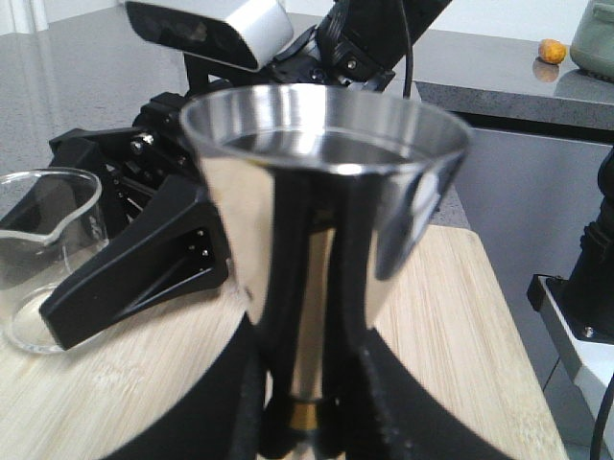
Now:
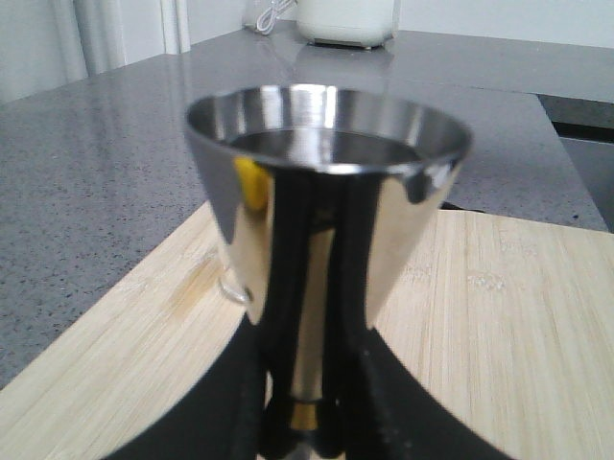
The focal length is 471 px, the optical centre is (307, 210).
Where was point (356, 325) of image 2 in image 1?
on the gripper
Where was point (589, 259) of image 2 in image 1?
[442, 258]
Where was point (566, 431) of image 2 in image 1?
out of view
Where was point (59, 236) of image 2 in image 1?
out of view
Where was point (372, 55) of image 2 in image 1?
hidden
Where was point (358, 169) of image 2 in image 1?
moved
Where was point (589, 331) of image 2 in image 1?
[434, 343]
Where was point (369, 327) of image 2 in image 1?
on the gripper
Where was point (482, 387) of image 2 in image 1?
hidden
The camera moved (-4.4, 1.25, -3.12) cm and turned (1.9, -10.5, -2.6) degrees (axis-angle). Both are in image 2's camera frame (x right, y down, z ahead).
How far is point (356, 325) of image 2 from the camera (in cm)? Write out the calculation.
In image 1: it moves with the camera, so can't triangulate
Estimated depth ≈ 7.9 cm
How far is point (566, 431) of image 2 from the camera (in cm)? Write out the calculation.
In image 1: out of view, so can't triangulate
Estimated depth ≈ 18.3 cm
